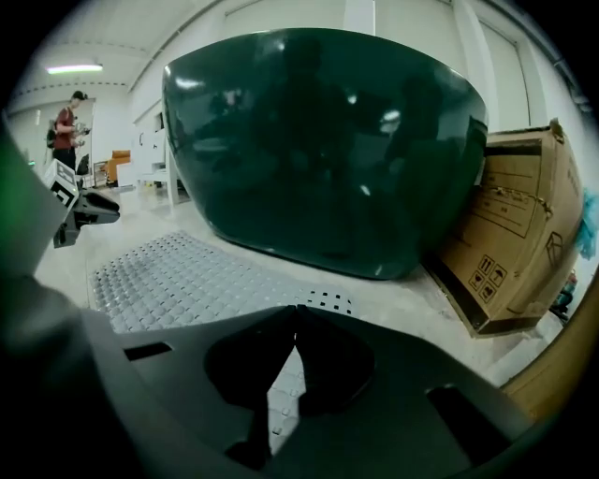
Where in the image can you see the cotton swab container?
I can't tell, because I don't see any cotton swab container.
